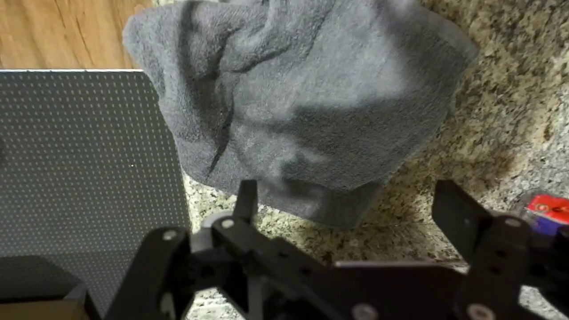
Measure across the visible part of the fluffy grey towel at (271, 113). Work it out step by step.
True size ≈ 31.4 cm
Opposite edges: (162, 113), (446, 113)
Size in the image = 446 − 162 = 284 px
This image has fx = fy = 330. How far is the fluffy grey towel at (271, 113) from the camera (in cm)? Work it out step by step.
Depth = focal length × true size ÷ size in the image = 330 × 31.4 ÷ 284 = 36.5 cm
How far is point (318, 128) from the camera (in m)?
0.376
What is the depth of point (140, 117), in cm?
129.2
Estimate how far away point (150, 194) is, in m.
1.494
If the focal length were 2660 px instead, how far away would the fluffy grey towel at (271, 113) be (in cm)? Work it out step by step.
Depth = focal length × true size ÷ size in the image = 2660 × 31.4 ÷ 284 = 294.1 cm
